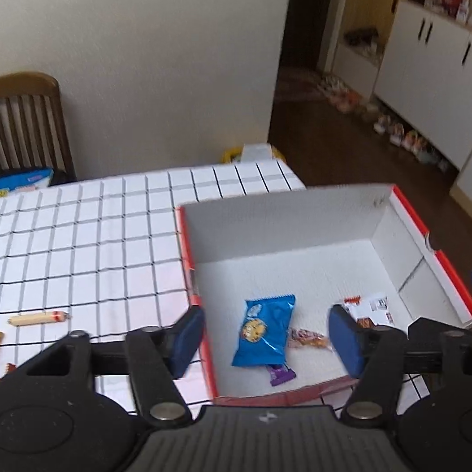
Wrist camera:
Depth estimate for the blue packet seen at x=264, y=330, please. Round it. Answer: About 13 inches.
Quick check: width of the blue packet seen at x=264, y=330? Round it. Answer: I'd put it at 2 inches.
